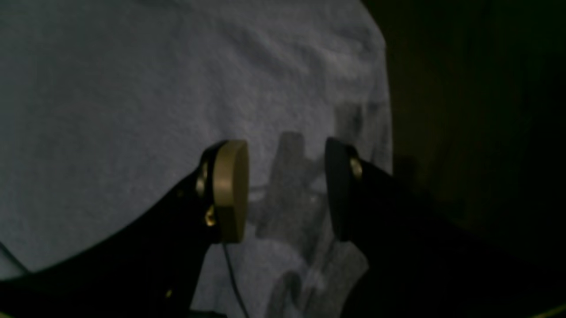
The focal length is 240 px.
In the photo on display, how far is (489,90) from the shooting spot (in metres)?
0.208

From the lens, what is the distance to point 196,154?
0.201 meters

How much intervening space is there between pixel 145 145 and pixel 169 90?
2.00 inches

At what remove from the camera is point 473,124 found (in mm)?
206

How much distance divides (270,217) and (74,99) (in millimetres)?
194

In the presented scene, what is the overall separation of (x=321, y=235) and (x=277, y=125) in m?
0.097

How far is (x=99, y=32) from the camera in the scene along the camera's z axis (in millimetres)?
208

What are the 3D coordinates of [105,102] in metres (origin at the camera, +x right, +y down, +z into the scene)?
(-0.150, -0.048, 0.204)

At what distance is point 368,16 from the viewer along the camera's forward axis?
21.0 centimetres

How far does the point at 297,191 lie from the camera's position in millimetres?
199

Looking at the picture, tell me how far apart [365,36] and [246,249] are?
0.674 feet

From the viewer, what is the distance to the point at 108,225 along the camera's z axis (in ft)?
0.647

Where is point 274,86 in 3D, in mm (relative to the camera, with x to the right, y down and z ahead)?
(-7, -62, 205)

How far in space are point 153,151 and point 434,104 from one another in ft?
0.787

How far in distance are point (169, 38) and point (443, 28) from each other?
239mm

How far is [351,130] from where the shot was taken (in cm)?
20.3

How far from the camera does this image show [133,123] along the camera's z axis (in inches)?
7.99

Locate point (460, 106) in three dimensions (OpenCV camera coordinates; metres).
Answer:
(0.151, -0.045, 0.207)
